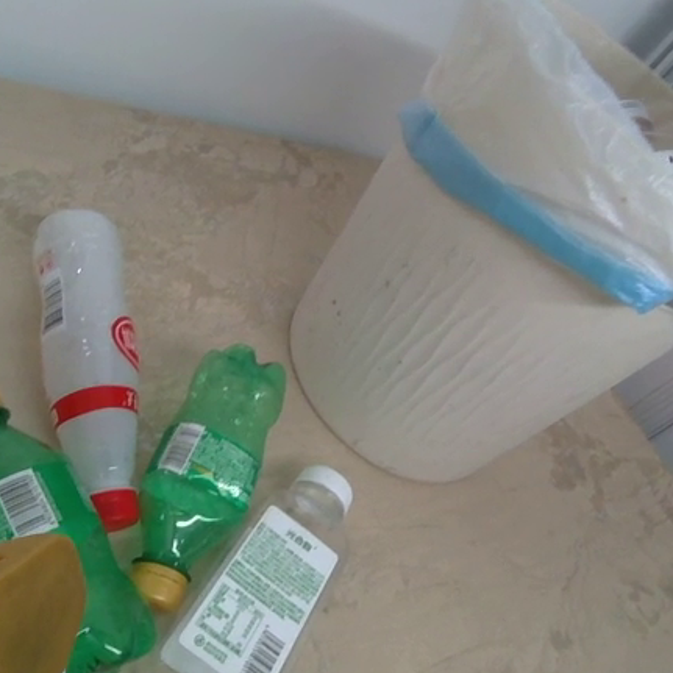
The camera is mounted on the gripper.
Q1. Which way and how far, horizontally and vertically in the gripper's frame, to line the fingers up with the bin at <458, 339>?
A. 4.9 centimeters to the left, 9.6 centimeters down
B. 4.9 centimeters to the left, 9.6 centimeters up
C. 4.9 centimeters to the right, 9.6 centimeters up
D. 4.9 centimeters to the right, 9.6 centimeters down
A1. D

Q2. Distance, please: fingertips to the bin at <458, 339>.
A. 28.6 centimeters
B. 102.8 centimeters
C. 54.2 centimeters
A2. A

